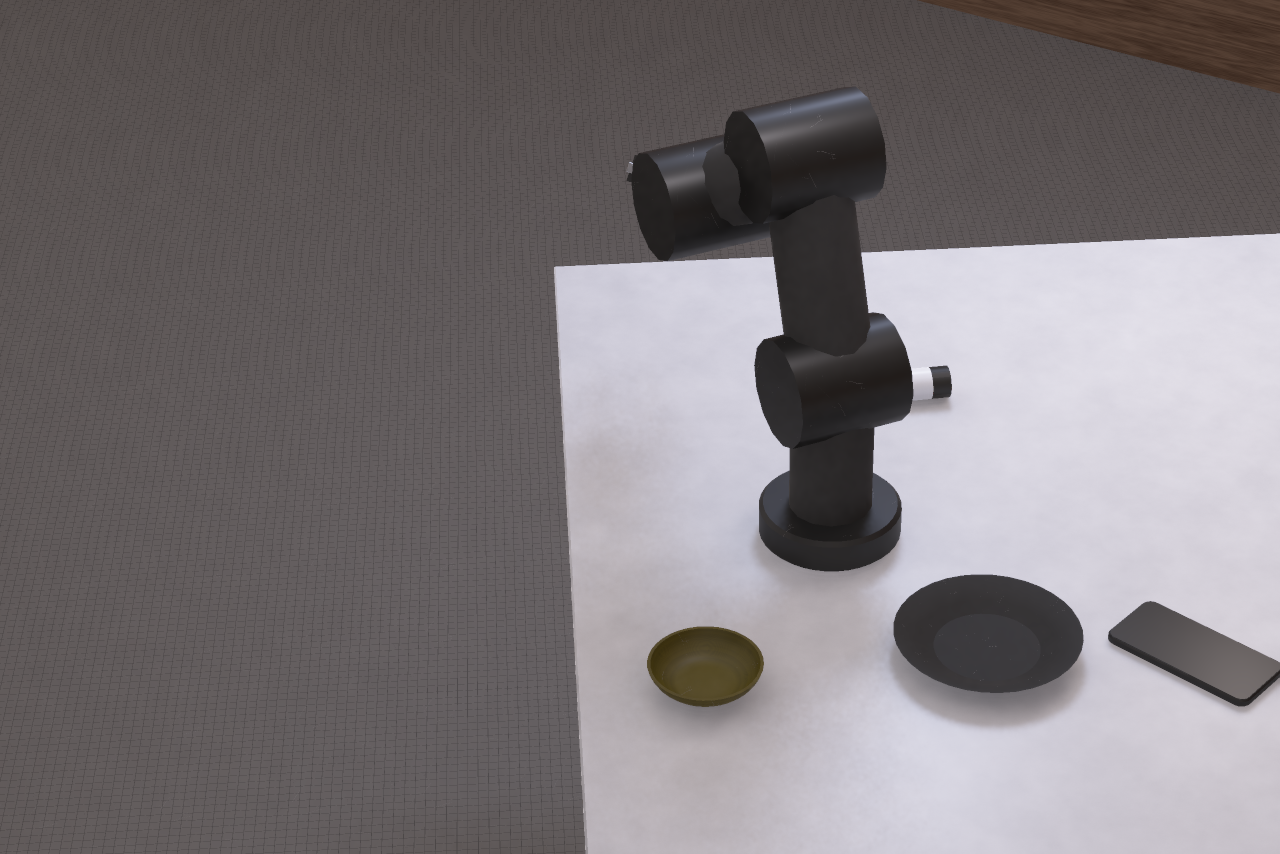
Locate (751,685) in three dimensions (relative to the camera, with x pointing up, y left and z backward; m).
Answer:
(-0.227, -0.098, -2.332)

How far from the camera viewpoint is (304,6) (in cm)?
508.4

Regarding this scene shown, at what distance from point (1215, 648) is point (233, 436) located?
187.2cm

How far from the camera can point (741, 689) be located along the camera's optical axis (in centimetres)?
235.5

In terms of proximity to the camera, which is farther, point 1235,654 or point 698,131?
point 698,131

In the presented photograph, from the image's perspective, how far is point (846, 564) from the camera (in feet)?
8.196

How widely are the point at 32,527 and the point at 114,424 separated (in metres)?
0.263

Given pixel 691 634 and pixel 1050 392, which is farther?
pixel 1050 392

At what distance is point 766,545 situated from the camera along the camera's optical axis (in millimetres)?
2533

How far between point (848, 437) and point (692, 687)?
28.0 cm

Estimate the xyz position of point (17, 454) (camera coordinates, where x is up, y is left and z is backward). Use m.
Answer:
(-0.040, 0.903, -3.856)

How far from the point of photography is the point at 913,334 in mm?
2847

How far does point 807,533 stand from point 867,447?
10.0 centimetres

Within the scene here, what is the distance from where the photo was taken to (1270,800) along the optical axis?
223.3 centimetres

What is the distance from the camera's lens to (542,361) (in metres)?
4.033

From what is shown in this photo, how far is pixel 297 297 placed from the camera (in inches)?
165.42

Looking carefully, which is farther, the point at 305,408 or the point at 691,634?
the point at 305,408
